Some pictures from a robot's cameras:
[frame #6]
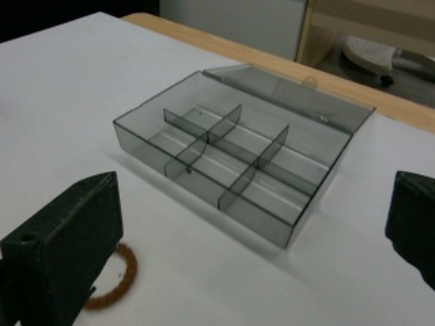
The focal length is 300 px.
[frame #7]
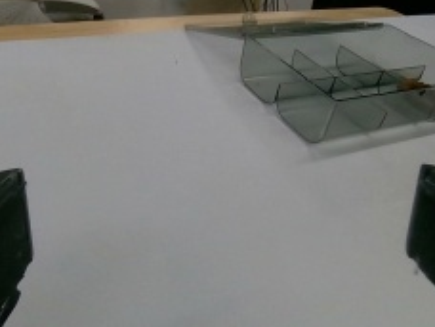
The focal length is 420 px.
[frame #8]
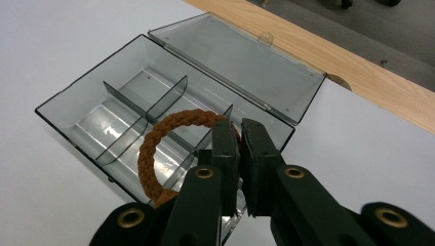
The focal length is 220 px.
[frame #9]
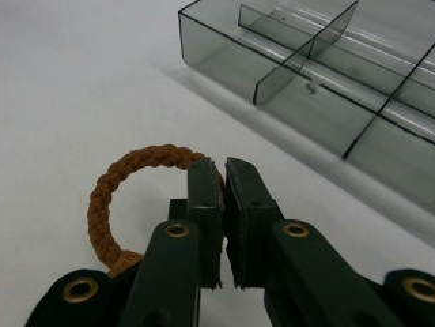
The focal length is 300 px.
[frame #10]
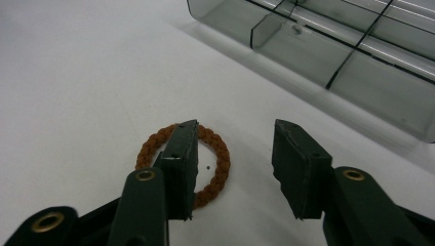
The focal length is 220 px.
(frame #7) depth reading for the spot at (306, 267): 231 millimetres
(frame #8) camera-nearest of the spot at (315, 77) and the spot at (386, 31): The spot at (315, 77)
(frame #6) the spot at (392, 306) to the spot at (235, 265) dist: 111 millimetres
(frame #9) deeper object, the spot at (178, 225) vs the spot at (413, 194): The spot at (413, 194)
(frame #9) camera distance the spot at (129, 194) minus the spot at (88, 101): -37 millimetres
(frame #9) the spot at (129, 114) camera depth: 183 millimetres
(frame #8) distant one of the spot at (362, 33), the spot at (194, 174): The spot at (362, 33)
